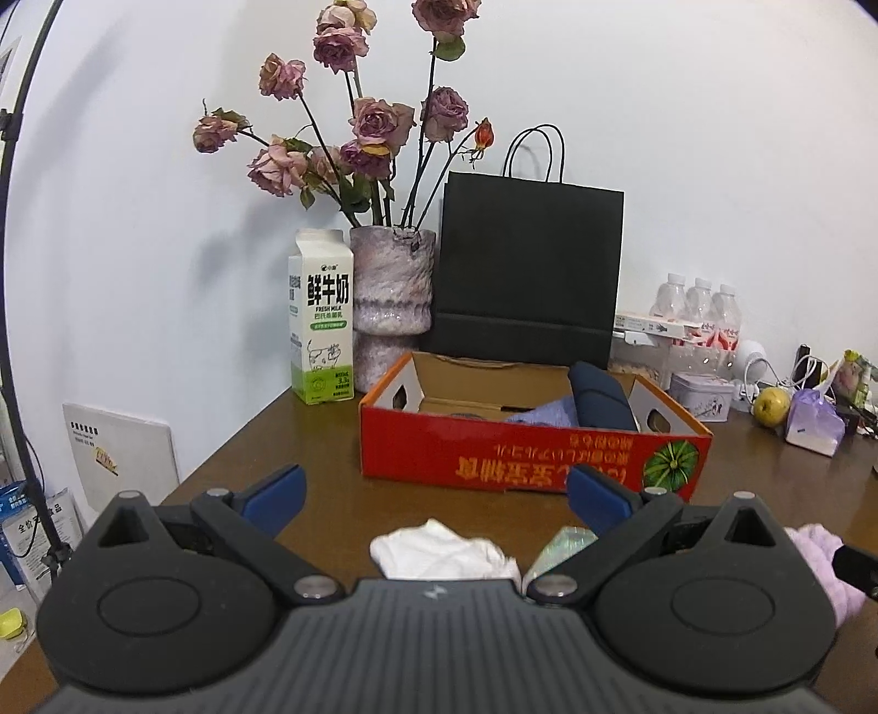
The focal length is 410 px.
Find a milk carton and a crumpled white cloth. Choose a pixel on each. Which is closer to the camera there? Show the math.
Milk carton: at (321, 324), depth ≈ 52.0 cm
Crumpled white cloth: at (439, 552), depth ≈ 25.1 cm
Compare the depths: 25.1 < 52.0
Answer: crumpled white cloth
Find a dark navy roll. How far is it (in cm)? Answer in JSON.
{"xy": [598, 396], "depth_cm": 38.2}
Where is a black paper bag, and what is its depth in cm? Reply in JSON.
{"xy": [527, 269], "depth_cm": 54.1}
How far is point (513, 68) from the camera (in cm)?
56.2
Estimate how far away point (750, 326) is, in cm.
64.8
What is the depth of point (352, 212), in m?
0.526
